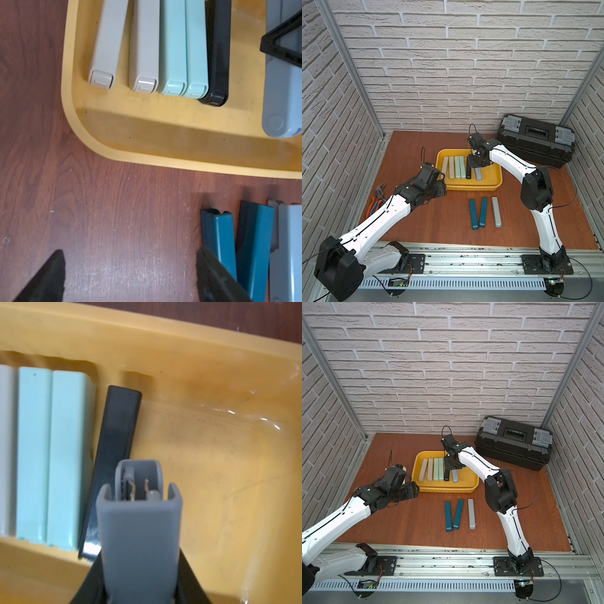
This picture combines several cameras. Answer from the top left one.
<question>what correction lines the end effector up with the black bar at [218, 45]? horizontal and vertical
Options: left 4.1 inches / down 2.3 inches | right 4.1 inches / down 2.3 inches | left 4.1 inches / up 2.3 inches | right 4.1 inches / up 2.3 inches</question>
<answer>right 4.1 inches / up 2.3 inches</answer>
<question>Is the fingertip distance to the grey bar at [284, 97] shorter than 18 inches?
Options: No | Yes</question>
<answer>Yes</answer>
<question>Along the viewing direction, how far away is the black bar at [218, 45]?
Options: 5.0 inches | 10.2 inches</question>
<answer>10.2 inches</answer>
